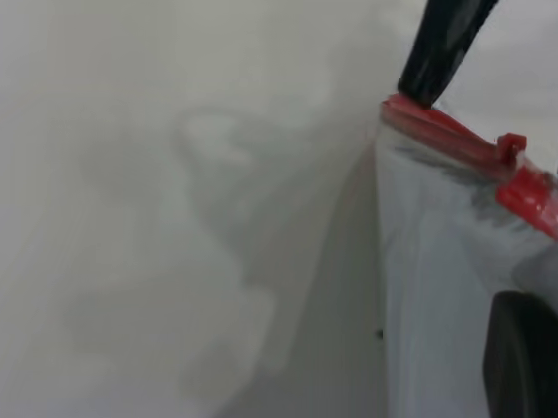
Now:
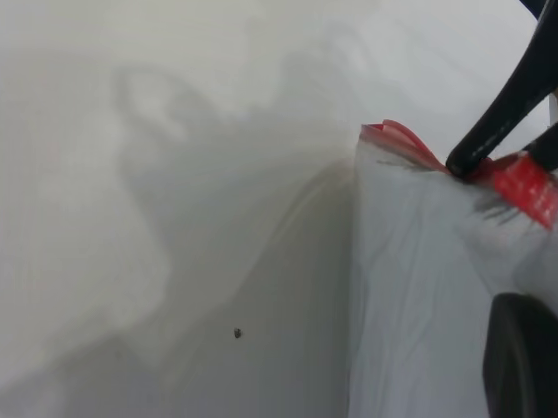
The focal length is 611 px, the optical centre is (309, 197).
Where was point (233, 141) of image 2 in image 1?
[324, 153]
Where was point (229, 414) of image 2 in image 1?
[397, 411]
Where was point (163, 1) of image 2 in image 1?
[223, 47]
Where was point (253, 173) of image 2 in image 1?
[352, 176]
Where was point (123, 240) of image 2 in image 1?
[251, 277]
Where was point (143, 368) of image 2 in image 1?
[304, 388]
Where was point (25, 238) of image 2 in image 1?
[168, 301]
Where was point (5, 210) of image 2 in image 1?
[145, 282]
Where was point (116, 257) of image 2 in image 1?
[250, 294]
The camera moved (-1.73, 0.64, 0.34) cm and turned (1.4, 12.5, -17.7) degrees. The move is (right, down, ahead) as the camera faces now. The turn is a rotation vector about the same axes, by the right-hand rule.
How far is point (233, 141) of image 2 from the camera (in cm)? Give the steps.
Same point in image 1: (324, 153)
Lens distortion: small
Without the rotation = (324, 153) rotated by (-1.4, -12.5, 17.7) degrees = (202, 153)
Shift in x = 202 − 233 = -31 px
Pixels from centre = 202 − 309 = -107 px
Depth = (focal length × move right − pixels from centre × move ahead) ÷ shift = (611 × (-1.73) − (-107) × 0.34) ÷ (-31) = (-1057.03 − (-36.38)) ÷ (-31) = -1020.65 ÷ (-31) = 32.9 cm
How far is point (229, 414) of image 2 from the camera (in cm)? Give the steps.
Same point in image 1: (397, 411)
Lens distortion: small
Without the rotation = (397, 411) rotated by (-1.4, -12.5, 17.7) degrees = (193, 425)
Shift in x = 193 − 229 = -36 px
Pixels from centre = 193 − 309 = -116 px
Depth = (focal length × move right − pixels from centre × move ahead) ÷ shift = (611 × (-1.73) − (-116) × 0.34) ÷ (-36) = (-1057.03 − (-39.44)) ÷ (-36) = -1017.59 ÷ (-36) = 28.3 cm
